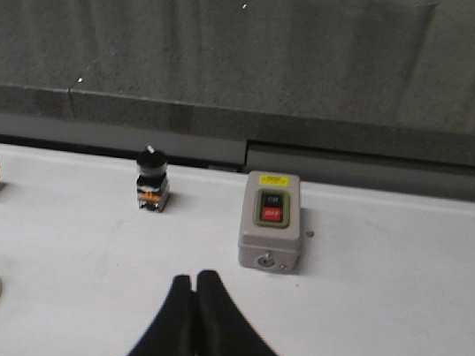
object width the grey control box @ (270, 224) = 6 cm
